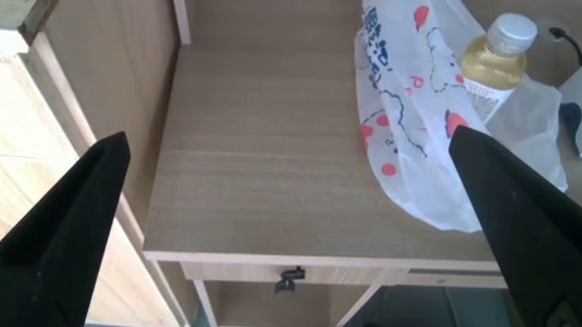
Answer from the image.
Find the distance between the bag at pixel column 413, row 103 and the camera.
Around 0.475 m.
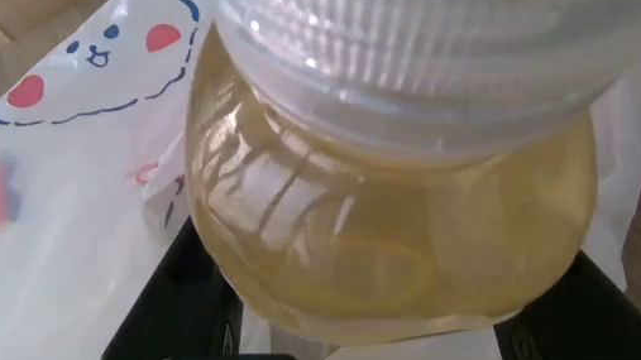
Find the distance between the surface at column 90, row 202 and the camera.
Around 0.149 m.
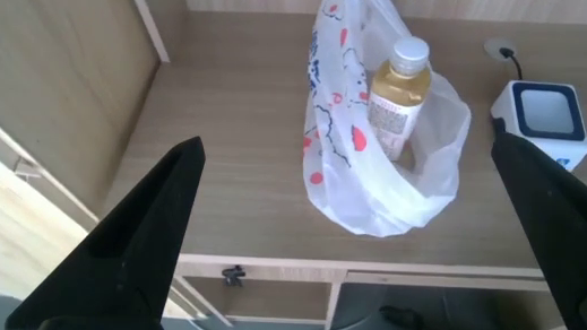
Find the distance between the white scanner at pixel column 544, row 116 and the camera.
Around 0.492 m.
